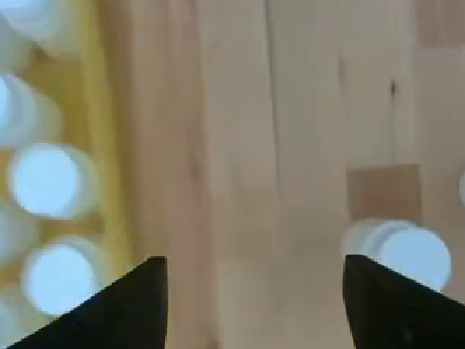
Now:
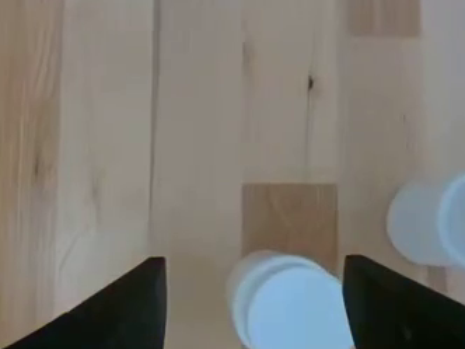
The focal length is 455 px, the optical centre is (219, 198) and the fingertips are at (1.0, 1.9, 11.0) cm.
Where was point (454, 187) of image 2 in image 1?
out of view
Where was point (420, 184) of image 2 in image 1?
out of view
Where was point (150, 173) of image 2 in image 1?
[276, 168]
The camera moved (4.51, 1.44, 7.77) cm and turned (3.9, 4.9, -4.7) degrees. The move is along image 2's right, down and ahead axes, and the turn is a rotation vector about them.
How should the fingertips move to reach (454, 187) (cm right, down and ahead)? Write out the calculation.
Same point in image 1: out of view, so can't triangulate
Depth by eye ≈ 16.6 cm
Right of the camera = (x − centre x) × depth / focal length = (454 − 219) × 16.6 / 455 = 8.6 cm
Down from the camera = (y − centre y) × depth / focal length = (187 − 198) × 16.6 / 455 = -0.4 cm
From the fingertips = (right, down, depth) − fingertips = (8.6, -0.4, 16.6) − (1.0, 1.9, 11.0) = (7.6, -2.3, 5.6) cm
Between the fingers? no
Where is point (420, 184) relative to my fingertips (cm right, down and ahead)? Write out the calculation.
Same point in image 1: out of view, so can't triangulate
Depth by eye ≈ 20.5 cm
Right of the camera = (x − centre x) × depth / focal length = (420 − 219) × 20.5 / 455 = 9.1 cm
Down from the camera = (y − centre y) × depth / focal length = (184 − 198) × 20.5 / 455 = -0.6 cm
From the fingertips = (right, down, depth) − fingertips = (9.1, -0.6, 20.5) − (1.0, 1.9, 11.0) = (8.1, -2.5, 9.5) cm
Between the fingers? no
